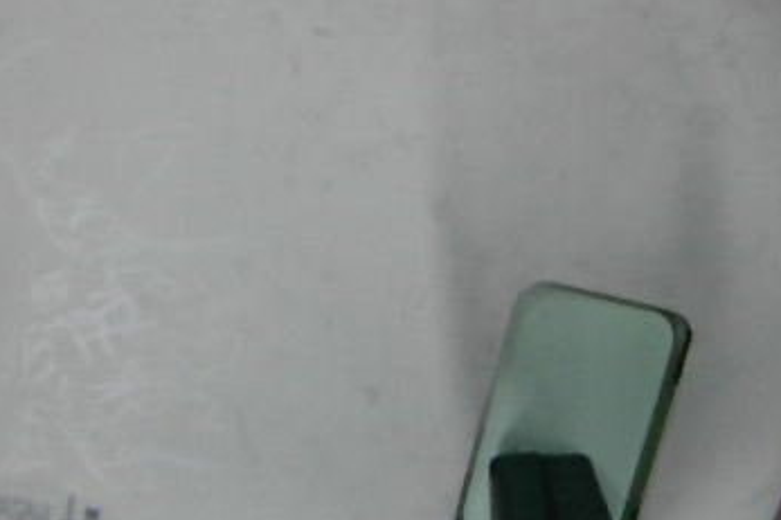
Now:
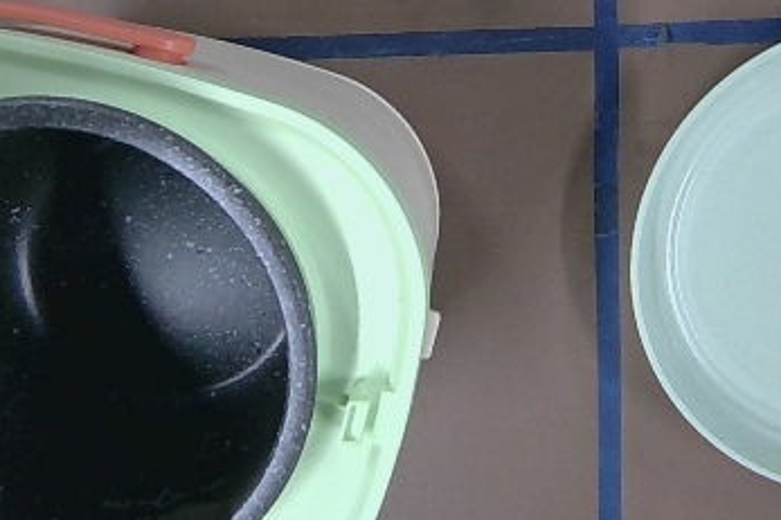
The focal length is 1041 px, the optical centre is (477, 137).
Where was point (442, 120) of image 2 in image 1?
out of view
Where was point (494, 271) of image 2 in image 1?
hidden
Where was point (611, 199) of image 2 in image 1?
out of view
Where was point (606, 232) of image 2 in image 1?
out of view
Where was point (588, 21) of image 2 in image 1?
out of view
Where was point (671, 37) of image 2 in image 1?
out of view
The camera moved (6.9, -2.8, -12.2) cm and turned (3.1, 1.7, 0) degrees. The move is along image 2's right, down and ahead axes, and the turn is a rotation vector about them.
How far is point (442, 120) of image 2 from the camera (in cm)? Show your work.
Same point in image 1: out of view, so can't triangulate
Estimated depth: about 44.0 cm
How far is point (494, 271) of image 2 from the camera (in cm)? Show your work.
Same point in image 1: hidden, so can't triangulate
Estimated depth: about 45.0 cm
